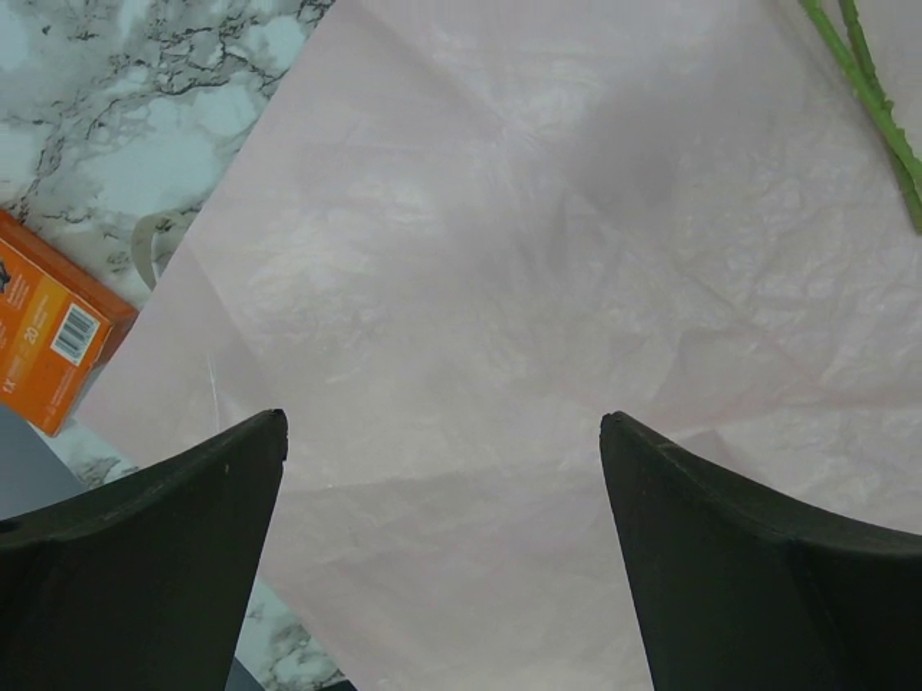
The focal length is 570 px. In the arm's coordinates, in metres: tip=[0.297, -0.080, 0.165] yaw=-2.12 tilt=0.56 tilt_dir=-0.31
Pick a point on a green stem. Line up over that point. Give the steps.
Green stem: at (866, 64)
Where the gripper would land: (495, 294)
Error right in the image ≈ 0.150 m
Error up in the image ≈ 0.104 m
Image right, in the arm's axes = (cos(yaw), sin(yaw)) = (cos(-2.12), sin(-2.12)) = (-0.522, -0.853)
Image up, in the arm's axes = (-sin(yaw), cos(yaw)) = (0.853, -0.522)
Move = error right * image right + error up * image up = 0.150 * (-0.522, -0.853) + 0.104 * (0.853, -0.522) = (0.010, -0.182) m
Target = tip + move = (0.297, -0.080) + (0.010, -0.182) = (0.307, -0.262) m
Length of the move = sqrt(0.010^2 + (-0.182)^2) = 0.182 m
Lined up to begin with (within 0.02 m)? 0.182 >= 0.02, so no
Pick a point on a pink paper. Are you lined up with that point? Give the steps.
Pink paper: at (504, 222)
Where the gripper would land: (495, 294)
Error right in the image ≈ 0.004 m
Error up in the image ≈ 0.037 m
Image right, in the arm's axes = (cos(yaw), sin(yaw)) = (cos(-2.12), sin(-2.12)) = (-0.522, -0.853)
Image up, in the arm's axes = (-sin(yaw), cos(yaw)) = (0.853, -0.522)
Move = error right * image right + error up * image up = 0.004 * (-0.522, -0.853) + 0.037 * (0.853, -0.522) = (0.029, -0.023) m
Target = tip + move = (0.297, -0.080) + (0.029, -0.023) = (0.326, -0.103) m
Length of the move = sqrt(0.029^2 + (-0.023)^2) = 0.037 m
Lined up (within 0.02 m)? 0.037 >= 0.02, so no
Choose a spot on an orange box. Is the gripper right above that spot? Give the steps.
Orange box: at (65, 323)
Where the gripper would land: (495, 294)
Error right in the image ≈ -0.235 m
Error up in the image ≈ -0.018 m
Image right, in the arm's axes = (cos(yaw), sin(yaw)) = (cos(-2.12), sin(-2.12)) = (-0.522, -0.853)
Image up, in the arm's axes = (-sin(yaw), cos(yaw)) = (0.853, -0.522)
Move = error right * image right + error up * image up = -0.235 * (-0.522, -0.853) + (-0.018) * (0.853, -0.522) = (0.107, 0.210) m
Target = tip + move = (0.297, -0.080) + (0.107, 0.210) = (0.404, 0.130) m
Length of the move = sqrt(0.107^2 + 0.210^2) = 0.236 m
Lined up (within 0.02 m)? 0.236 >= 0.02, so no
